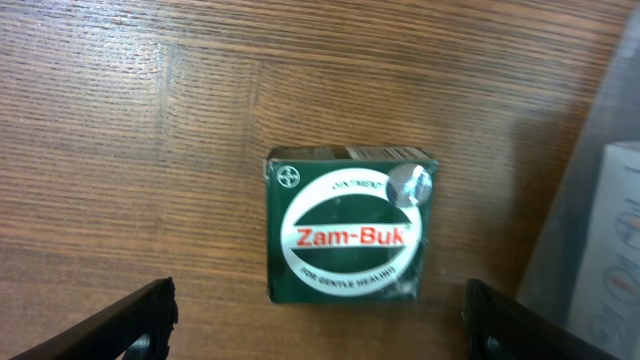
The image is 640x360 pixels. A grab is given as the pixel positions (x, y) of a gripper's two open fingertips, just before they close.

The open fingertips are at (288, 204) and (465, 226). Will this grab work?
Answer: No

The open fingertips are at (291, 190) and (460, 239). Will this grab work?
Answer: No

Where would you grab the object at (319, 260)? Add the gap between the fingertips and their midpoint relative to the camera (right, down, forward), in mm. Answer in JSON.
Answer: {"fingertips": [[245, 214], [435, 217]], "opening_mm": 86, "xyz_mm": [10, 16, 147]}

